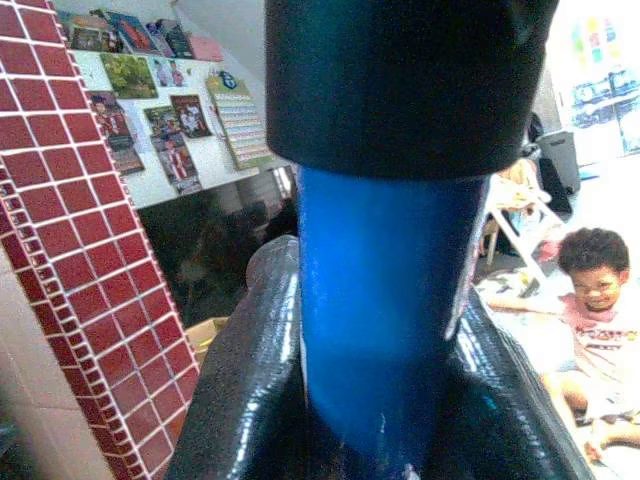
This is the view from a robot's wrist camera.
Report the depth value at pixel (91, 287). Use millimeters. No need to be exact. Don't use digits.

Five hundred seventy-five millimetres

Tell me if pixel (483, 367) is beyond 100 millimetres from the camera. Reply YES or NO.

NO

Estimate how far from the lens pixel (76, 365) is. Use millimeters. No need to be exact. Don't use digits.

Five hundred fifty-three millimetres

